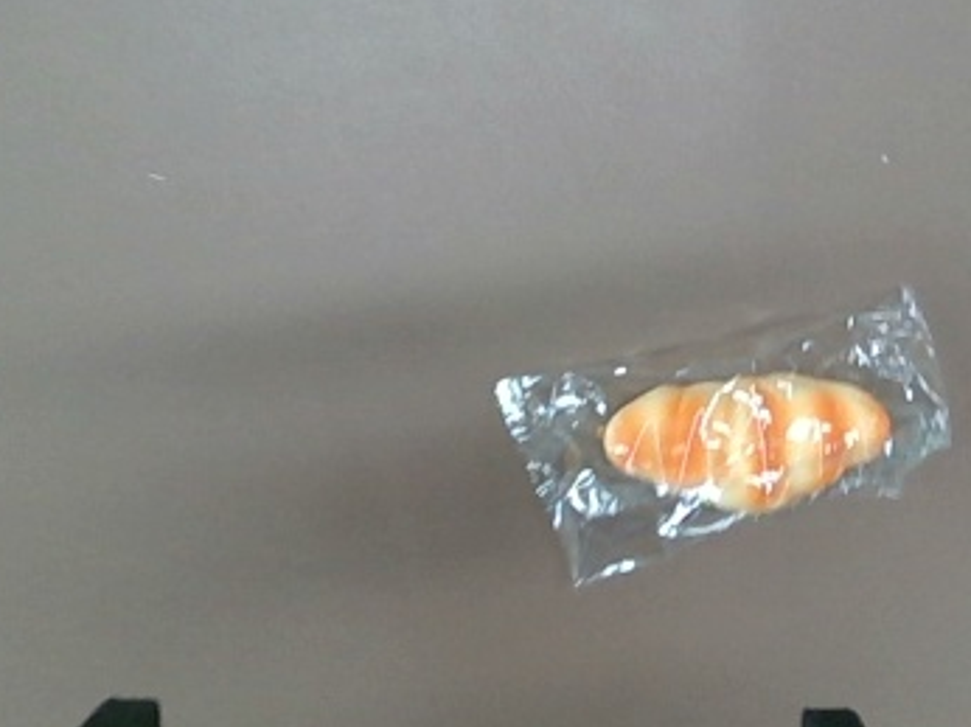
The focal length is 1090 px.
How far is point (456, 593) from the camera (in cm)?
52.9
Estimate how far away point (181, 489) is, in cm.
51.3
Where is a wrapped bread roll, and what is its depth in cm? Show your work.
Pixel: (745, 439)
Edges: (608, 456), (891, 435)
Size in pixels = sqrt((891 - 608)^2 + (456 - 435)^2) = 284 px
Actual size: about 13.4 cm
Depth = focal length * actual size / size in pixels = 1090 * 13.4 / 284 = 51.4 cm
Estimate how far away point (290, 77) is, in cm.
48.6
